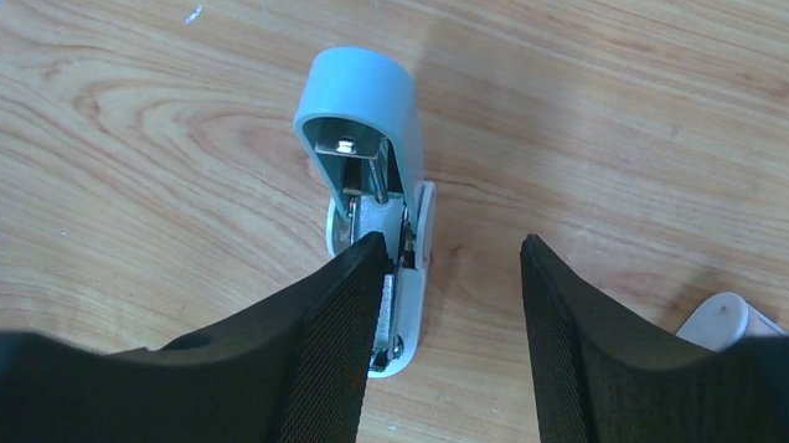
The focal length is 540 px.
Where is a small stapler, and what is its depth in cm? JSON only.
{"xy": [359, 112], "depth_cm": 9.9}
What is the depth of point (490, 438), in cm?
18.1
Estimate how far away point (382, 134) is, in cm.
11.1
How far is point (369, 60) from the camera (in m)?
0.10
